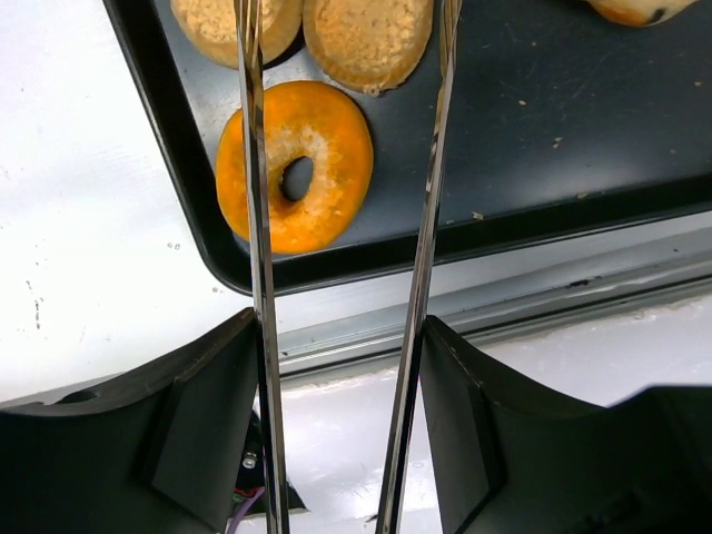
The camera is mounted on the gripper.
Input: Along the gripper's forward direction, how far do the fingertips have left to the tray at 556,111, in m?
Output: Estimated 0.147 metres.
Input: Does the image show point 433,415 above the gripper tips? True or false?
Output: False.
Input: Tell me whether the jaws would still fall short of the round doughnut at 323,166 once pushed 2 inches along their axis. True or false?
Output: true
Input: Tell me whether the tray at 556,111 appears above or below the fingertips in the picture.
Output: In the picture, the tray at 556,111 is above the fingertips.
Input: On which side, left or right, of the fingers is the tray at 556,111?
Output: It's right for the tray at 556,111.
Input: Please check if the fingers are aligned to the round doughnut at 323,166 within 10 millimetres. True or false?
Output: false
